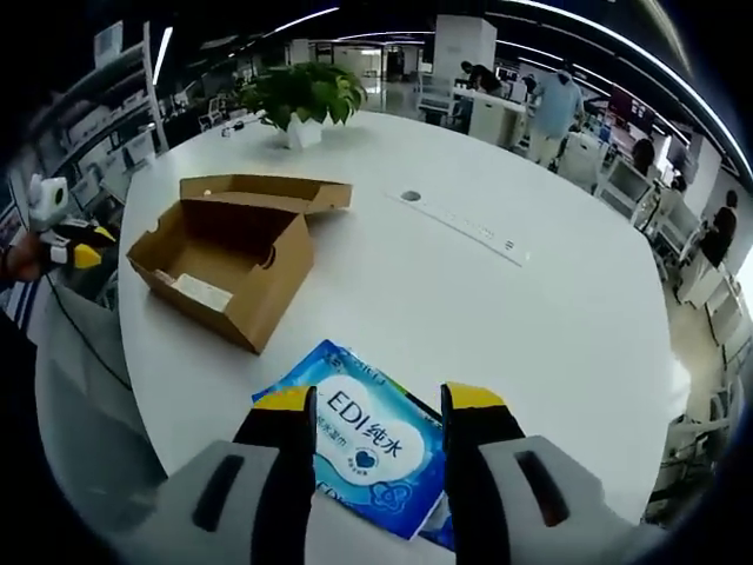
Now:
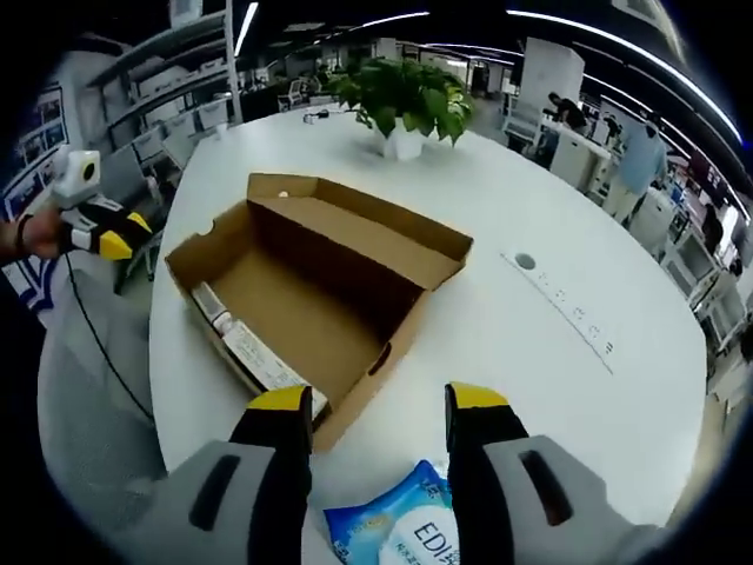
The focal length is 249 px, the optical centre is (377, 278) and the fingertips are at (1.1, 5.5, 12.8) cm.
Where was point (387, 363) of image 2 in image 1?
[282, 268]
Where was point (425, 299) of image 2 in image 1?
[312, 232]
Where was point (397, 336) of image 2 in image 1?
[279, 242]
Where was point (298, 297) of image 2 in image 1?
[227, 260]
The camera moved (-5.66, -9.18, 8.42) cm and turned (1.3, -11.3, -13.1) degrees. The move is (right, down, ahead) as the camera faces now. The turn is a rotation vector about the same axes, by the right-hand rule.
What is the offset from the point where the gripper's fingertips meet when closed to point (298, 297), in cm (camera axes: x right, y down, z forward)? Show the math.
In image 1: (227, 260)
Lens distortion: too large to triangulate
Depth: about 30.7 cm
Right of the camera: about -10.2 cm
Down from the camera: about 2.4 cm
Offset = (right, down, depth) - fingertips = (-10.2, 2.4, 30.7) - (1.1, 5.5, 12.8) = (-11.3, -3.1, 17.9) cm
Would closing now pinch that exact spot? no
